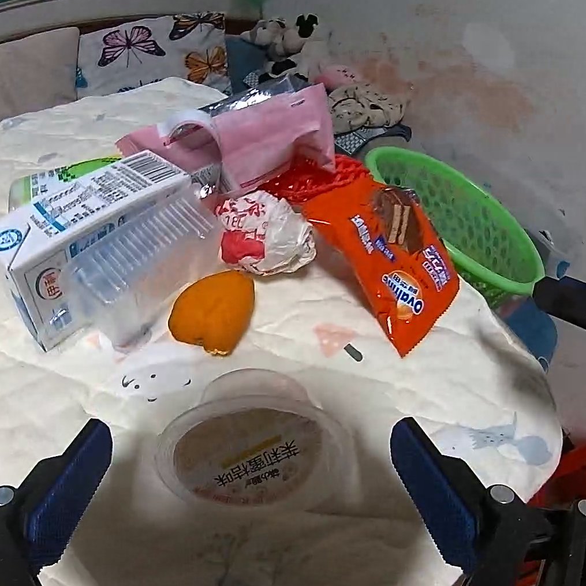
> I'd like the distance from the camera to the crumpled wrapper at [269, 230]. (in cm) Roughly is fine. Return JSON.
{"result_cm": 19}
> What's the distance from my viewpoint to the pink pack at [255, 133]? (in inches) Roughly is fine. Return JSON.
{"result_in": 7}
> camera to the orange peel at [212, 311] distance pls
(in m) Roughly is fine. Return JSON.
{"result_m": 0.18}
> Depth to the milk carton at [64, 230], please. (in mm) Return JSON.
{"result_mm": 137}
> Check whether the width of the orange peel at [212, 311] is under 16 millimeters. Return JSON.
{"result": false}
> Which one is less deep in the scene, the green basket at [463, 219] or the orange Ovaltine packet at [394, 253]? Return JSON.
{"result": "orange Ovaltine packet"}
